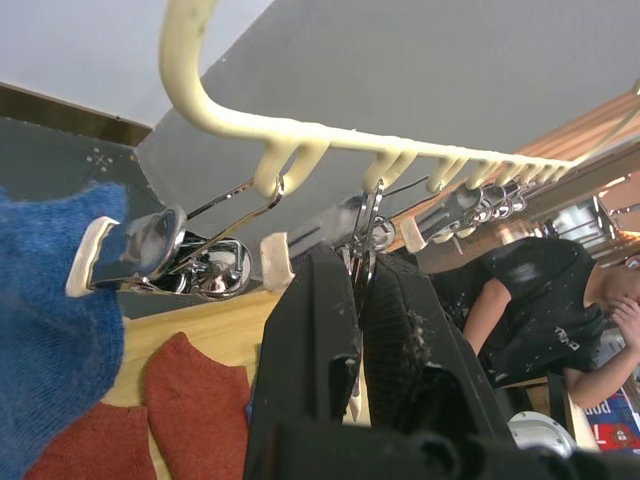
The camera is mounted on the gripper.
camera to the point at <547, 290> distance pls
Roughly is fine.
Around 1130 millimetres.
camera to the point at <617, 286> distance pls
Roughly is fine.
Around 1048 millimetres.
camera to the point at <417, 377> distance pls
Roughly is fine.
Around 62 millimetres.
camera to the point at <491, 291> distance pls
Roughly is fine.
Around 1169 millimetres.
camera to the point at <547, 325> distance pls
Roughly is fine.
Around 1154 millimetres.
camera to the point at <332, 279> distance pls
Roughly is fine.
Around 78 millimetres.
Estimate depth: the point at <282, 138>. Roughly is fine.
Around 90 millimetres.
